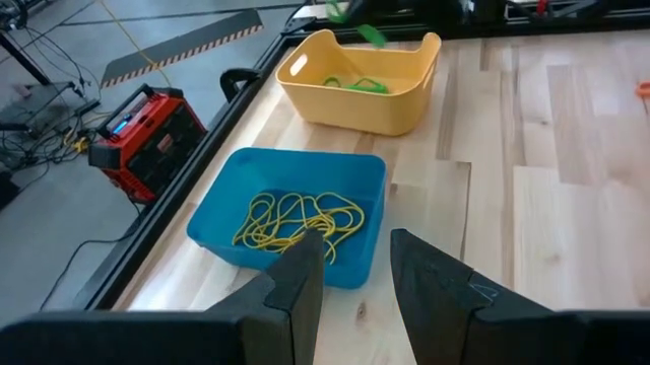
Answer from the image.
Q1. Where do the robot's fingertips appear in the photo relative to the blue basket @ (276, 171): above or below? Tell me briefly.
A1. The robot's fingertips appear below the blue basket @ (276, 171) in the photo.

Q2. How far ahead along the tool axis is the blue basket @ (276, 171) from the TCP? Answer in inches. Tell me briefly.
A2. 11.2 inches or so.

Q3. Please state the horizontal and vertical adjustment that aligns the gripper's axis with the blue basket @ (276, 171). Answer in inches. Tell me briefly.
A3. Move the gripper 2.9 inches left and 2.6 inches down.

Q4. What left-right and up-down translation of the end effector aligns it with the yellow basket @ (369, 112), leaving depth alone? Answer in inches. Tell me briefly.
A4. That's 1.6 inches right and 0.1 inches up.

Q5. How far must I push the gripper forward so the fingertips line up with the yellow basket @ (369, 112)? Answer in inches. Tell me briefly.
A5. That'd be 12.6 inches.

